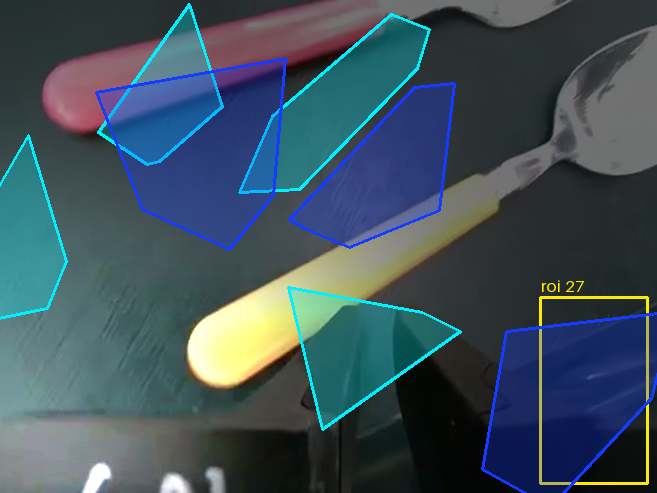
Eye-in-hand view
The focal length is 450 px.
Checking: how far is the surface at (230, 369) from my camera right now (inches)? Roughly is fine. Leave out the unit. 5
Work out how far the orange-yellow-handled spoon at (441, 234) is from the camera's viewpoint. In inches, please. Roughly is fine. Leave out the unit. 5
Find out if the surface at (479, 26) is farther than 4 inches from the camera yes
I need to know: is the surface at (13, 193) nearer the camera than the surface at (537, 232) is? yes
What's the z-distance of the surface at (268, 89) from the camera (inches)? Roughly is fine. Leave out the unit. 5
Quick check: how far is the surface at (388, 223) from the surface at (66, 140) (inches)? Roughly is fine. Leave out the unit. 4
